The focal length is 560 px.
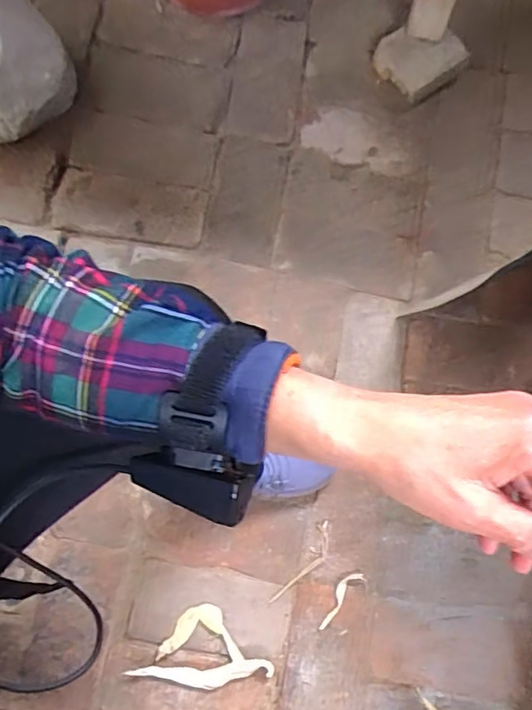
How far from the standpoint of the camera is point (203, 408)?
287 mm

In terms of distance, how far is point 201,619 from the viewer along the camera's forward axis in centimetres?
72.9

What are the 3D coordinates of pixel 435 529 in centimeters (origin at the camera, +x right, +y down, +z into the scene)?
(25.2, 26.0, 79.7)

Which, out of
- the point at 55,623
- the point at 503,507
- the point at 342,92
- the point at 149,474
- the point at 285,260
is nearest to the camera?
the point at 503,507

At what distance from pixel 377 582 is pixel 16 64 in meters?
0.920

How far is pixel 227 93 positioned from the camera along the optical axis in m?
1.064

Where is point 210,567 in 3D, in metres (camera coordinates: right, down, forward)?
(-0.080, 0.304, 0.765)

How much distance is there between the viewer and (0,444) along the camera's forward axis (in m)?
0.359

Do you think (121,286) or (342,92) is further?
(342,92)

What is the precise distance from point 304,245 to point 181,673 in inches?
27.06

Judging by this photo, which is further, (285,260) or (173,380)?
(285,260)

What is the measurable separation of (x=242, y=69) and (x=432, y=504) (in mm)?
1022

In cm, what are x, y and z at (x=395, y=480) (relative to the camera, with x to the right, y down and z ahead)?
(6.0, 5.8, 25.1)

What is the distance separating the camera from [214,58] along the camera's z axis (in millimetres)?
1060

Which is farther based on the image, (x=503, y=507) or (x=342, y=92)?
(x=342, y=92)

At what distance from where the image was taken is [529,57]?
1.078 metres

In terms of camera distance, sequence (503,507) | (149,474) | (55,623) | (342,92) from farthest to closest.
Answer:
(342,92) → (55,623) → (149,474) → (503,507)

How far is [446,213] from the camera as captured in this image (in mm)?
999

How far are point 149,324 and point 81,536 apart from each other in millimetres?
593

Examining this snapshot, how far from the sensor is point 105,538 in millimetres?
781

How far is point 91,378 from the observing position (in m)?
0.292

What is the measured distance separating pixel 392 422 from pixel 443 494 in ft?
0.131

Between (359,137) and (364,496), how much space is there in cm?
62.3
